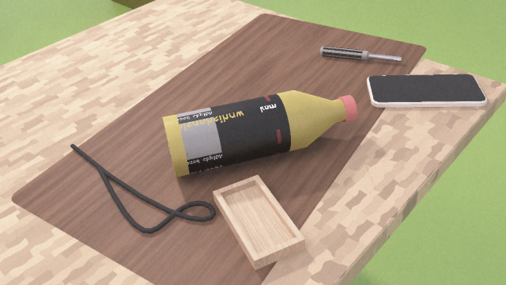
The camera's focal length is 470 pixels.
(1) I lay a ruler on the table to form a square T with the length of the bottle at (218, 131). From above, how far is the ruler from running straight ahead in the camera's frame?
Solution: ~16°
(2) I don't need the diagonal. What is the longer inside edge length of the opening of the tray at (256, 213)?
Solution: ~3.5 inches
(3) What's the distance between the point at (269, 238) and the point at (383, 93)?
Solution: ~11.1 inches
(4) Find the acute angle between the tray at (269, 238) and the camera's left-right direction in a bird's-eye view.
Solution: ~64°
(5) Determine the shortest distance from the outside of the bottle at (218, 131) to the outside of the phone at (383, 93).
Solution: ~2.3 inches
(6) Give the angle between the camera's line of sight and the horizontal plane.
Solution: ~39°
